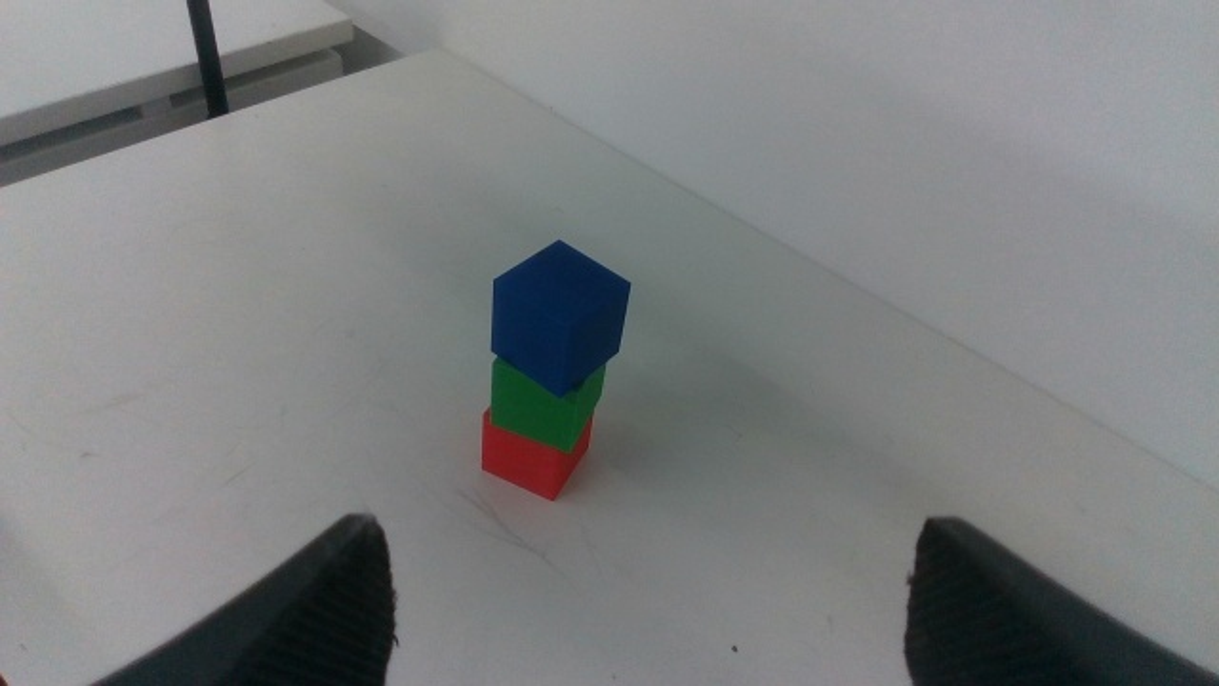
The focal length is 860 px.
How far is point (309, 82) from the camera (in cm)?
98.8
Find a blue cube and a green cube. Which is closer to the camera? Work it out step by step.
Blue cube: pixel (560, 296), depth ≈ 42.7 cm
Green cube: pixel (539, 416), depth ≈ 47.6 cm
Comparison: 42.7 < 47.6
Answer: blue cube
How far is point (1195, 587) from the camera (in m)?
0.532
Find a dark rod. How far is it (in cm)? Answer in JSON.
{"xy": [218, 84], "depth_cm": 85.4}
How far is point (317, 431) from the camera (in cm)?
53.4
